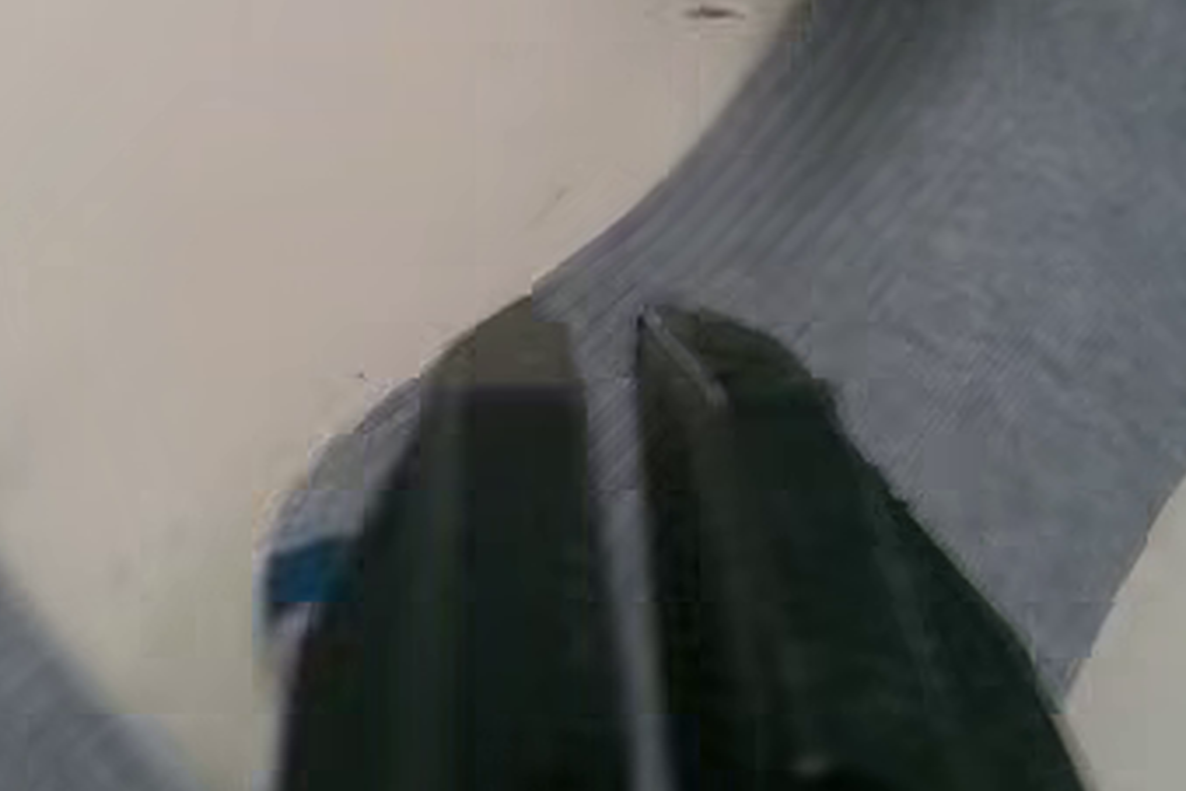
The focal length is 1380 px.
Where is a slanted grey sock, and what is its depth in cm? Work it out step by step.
Location: (1040, 194)
Opposite edges: (663, 185), (1143, 548)
Apparent span = √((1143 - 663)² + (548 - 185)²) = 602 px
Real span ≈ 7.4 cm
Distance = focal length × real span / apparent span = 1380 × 7.4 / 602 = 17.0 cm
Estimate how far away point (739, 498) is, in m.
0.071
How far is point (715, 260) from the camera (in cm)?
18.0
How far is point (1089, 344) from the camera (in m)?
0.173
